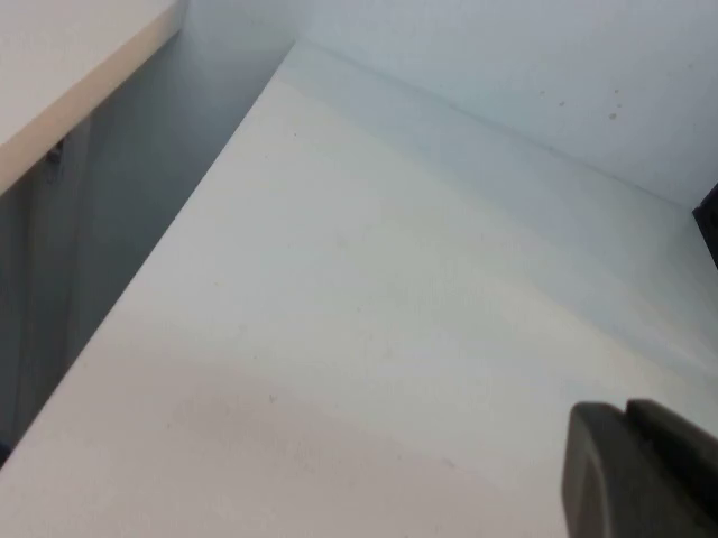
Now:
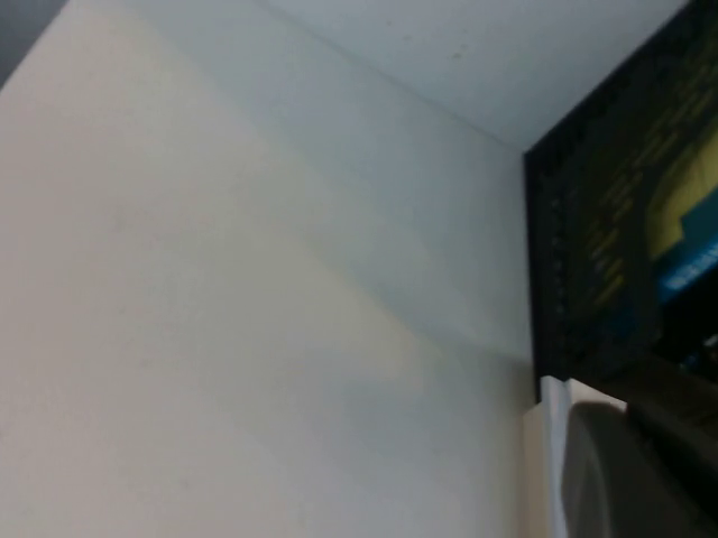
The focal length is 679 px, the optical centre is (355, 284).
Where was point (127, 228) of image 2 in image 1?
[341, 252]
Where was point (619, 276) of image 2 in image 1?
out of view
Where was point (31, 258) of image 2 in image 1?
[266, 273]
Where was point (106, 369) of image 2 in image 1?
[346, 369]
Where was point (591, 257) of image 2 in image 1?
out of view
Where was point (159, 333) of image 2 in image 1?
[387, 341]
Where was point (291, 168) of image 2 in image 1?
[471, 211]
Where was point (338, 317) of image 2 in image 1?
[550, 338]
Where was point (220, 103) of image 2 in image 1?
[398, 160]
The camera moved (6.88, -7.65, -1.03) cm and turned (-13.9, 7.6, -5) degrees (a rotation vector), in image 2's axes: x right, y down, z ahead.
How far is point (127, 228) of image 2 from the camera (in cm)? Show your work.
Same point in image 1: (341, 252)
Lens distortion: small
With the camera's turn undone = (341, 252) rotated by (13.9, -7.6, 5) degrees = (258, 75)
Shift in y = 75 − 228 = -153 px
Pixels from centre = 75 − 284 = -209 px
Depth = (focal length × move down − pixels from centre × move ahead) ÷ shift = (679 × (-7.65) − (-209) × (-1.03)) ÷ (-153) = (-5194.35 − 215.27) ÷ (-153) = -5409.62 ÷ (-153) = 35.4 cm
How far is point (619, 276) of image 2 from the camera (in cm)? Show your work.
Same point in image 1: out of view, so can't triangulate
Depth by eye ≈ 44.1 cm
